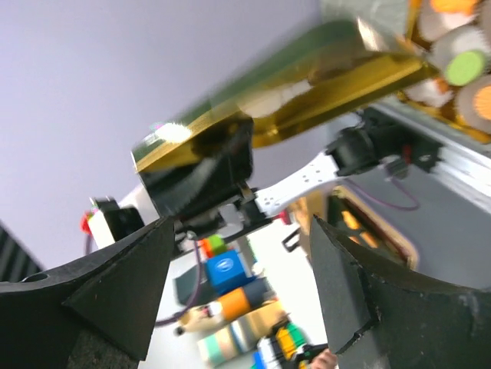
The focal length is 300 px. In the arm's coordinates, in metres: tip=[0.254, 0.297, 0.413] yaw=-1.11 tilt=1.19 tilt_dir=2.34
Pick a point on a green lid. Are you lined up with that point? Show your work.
Green lid: at (468, 65)
Where the gripper would land if lowered vertically: right of the picture
Offset right in the picture: about -0.127 m
Offset up in the picture: about -0.160 m
Picture right, in the arm's axes = (cos(yaw), sin(yaw)) = (cos(-1.11), sin(-1.11)) = (0.445, -0.896)
Picture up, in the arm's axes = (-sin(yaw), cos(yaw)) = (0.896, 0.445)
Move = offset right * picture right + offset up * picture up = -0.127 * (0.445, -0.896) + (-0.160) * (0.896, 0.445) = (-0.200, 0.043) m
Goal = tip + move = (0.254, 0.297) + (-0.200, 0.043) = (0.054, 0.340) m
Distance to move = sqrt((-0.200)^2 + 0.043^2) = 0.205 m
Lined up (within 0.02 m)? 0.205 >= 0.02, so no
